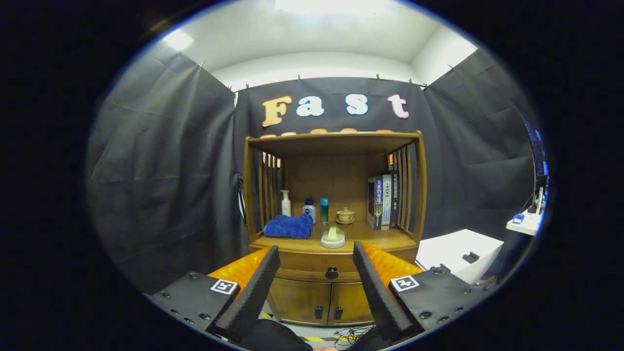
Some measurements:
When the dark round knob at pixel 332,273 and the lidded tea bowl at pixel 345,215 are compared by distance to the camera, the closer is the dark round knob.
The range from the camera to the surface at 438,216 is 108.6cm.
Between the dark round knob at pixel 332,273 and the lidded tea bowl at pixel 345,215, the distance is 36.1cm.
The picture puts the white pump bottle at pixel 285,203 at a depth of 75.7cm.
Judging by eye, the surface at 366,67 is 142.4cm from the camera.
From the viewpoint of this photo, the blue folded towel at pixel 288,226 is 54.7cm away.
